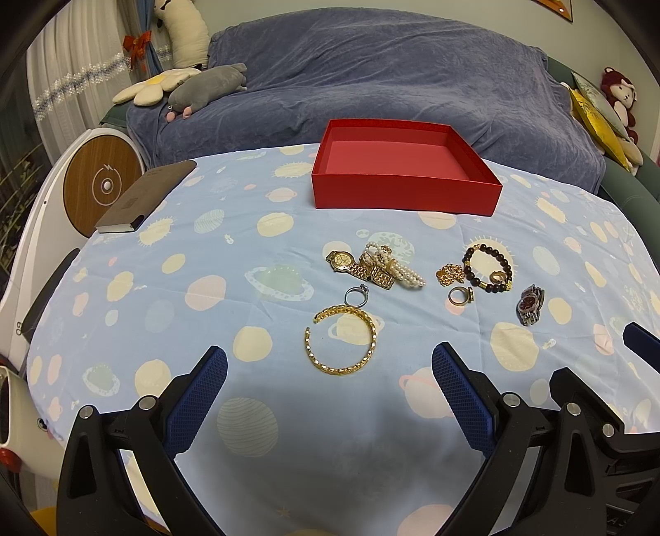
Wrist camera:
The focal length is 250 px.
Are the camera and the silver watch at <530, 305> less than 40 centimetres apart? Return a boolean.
True

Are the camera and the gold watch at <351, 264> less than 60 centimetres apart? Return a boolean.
True

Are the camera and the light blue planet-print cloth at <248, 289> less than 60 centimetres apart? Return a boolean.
True

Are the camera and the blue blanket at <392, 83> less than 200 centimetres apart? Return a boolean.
True

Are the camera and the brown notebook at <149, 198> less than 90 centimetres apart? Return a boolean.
True

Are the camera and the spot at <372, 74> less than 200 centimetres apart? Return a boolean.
True

